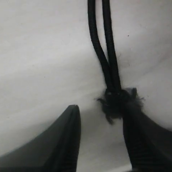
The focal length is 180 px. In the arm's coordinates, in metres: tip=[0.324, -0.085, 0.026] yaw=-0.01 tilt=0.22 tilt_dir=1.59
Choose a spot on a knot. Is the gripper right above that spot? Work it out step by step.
Knot: at (115, 102)
Spot straight below the gripper: (102, 104)
Error right in the picture ≈ 0.012 m
Error up in the picture ≈ 0.002 m
Picture right, in the arm's axes = (cos(yaw), sin(yaw)) = (cos(-0.01), sin(-0.01)) = (1.000, -0.010)
Picture up, in the arm's axes = (-sin(yaw), cos(yaw)) = (0.010, 1.000)
Move = error right × picture right + error up × picture up = 0.012 × (1.000, -0.010) + 0.002 × (0.010, 1.000) = (0.012, 0.002) m
Target = tip + move = (0.324, -0.085) + (0.012, 0.002) = (0.336, -0.083) m
Distance to move = √(0.012² + 0.002²) = 0.012 m
Lined up (within 0.02 m)? 0.012 < 0.02, so yes
